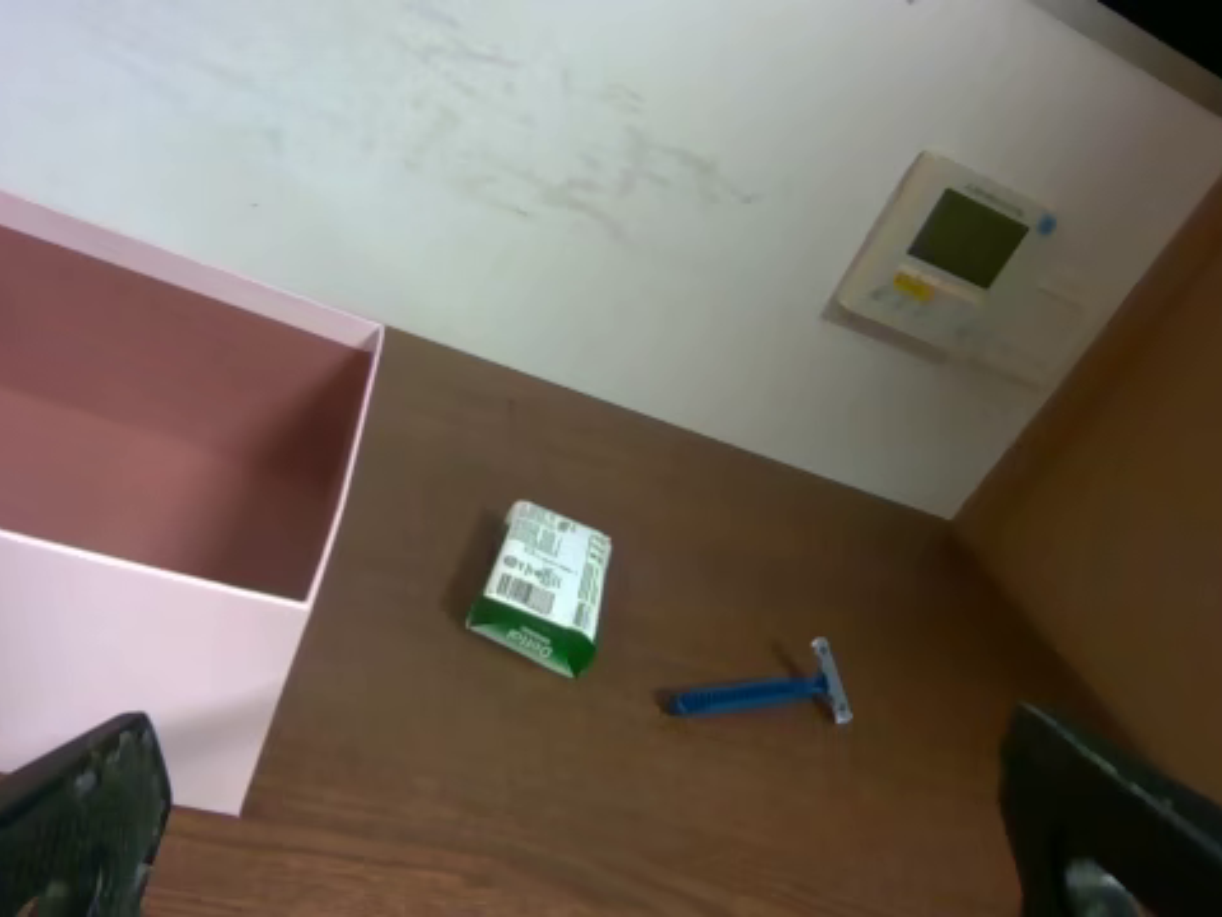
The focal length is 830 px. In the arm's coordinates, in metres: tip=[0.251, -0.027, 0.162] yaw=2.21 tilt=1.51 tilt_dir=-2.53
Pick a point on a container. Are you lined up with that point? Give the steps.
Container: at (34, 612)
Going straight down, the gripper lands: below the image
Error right in the image ~ -0.100 m
Error up in the image ~ 0.098 m
Image right, in the arm's axes = (cos(yaw), sin(yaw)) = (cos(2.21), sin(2.21)) = (-0.597, 0.803)
Image up, in the arm's axes = (-sin(yaw), cos(yaw)) = (-0.803, -0.597)
Move = error right * image right + error up * image up = -0.100 * (-0.597, 0.803) + 0.098 * (-0.803, -0.597) = (-0.019, -0.139) m
Target = tip + move = (0.251, -0.027) + (-0.019, -0.139) = (0.232, -0.166) m
Distance to move = sqrt((-0.019)**2 + (-0.139)**2) = 0.140 m
Lined up (within 0.02 m)? 0.140 >= 0.02, so no
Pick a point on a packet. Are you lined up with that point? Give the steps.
Packet: at (546, 592)
Going straight down, the gripper lands: below the image
Error right in the image ~ 0.054 m
Error up in the image ~ 0.232 m
Image right, in the arm's axes = (cos(yaw), sin(yaw)) = (cos(2.21), sin(2.21)) = (-0.597, 0.803)
Image up, in the arm's axes = (-sin(yaw), cos(yaw)) = (-0.803, -0.597)
Move = error right * image right + error up * image up = 0.054 * (-0.597, 0.803) + 0.232 * (-0.803, -0.597) = (-0.219, -0.095) m
Target = tip + move = (0.251, -0.027) + (-0.219, -0.095) = (0.032, -0.122) m
Distance to move = sqrt((-0.219)**2 + (-0.095)**2) = 0.239 m
Lined up (within 0.02 m)? 0.239 >= 0.02, so no
